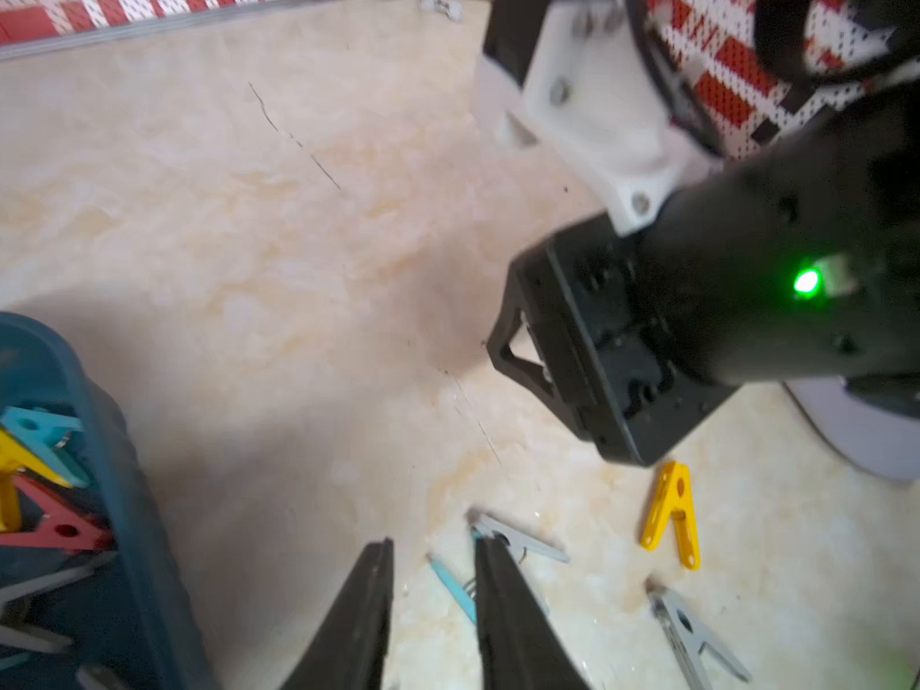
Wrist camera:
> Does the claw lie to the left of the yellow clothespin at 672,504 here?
yes
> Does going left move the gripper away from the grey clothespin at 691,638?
yes
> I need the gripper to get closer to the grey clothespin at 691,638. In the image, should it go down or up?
down
